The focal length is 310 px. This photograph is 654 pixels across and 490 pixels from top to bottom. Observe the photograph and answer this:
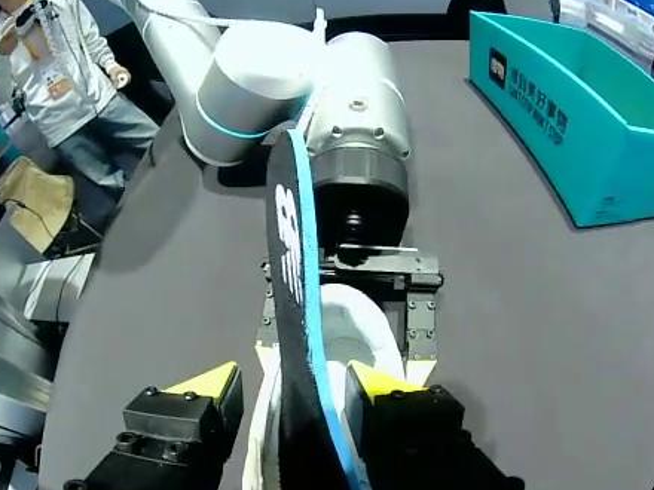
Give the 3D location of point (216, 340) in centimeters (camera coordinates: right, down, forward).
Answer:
(-9.9, 8.7, 26.3)

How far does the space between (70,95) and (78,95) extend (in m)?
0.036

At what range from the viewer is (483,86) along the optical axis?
1.457 ft

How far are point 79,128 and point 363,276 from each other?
142.6 cm

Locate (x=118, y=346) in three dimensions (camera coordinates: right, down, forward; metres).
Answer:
(-0.219, 0.108, 0.268)

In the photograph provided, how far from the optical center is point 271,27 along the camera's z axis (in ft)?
0.849

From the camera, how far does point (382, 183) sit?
17.1cm

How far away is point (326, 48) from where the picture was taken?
286 millimetres

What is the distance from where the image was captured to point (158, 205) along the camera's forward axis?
39.8cm

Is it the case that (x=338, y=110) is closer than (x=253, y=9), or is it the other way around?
(x=338, y=110)

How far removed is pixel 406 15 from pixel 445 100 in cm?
216.5

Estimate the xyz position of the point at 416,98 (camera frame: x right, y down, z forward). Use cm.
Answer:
(15.3, -24.0, 46.7)

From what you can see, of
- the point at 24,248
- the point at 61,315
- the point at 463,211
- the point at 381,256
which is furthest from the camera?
the point at 24,248

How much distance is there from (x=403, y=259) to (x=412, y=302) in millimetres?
31

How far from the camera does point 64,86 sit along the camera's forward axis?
2.733 ft

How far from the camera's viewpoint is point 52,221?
4.143ft

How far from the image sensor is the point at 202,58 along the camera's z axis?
305mm

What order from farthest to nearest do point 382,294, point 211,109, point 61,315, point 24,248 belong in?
1. point 24,248
2. point 61,315
3. point 211,109
4. point 382,294

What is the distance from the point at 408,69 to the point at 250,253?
49.1 centimetres

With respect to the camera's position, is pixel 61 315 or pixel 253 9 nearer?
pixel 61 315

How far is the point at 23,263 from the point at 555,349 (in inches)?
54.01

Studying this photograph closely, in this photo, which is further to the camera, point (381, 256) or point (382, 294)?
point (382, 294)

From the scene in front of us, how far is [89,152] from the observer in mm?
1084
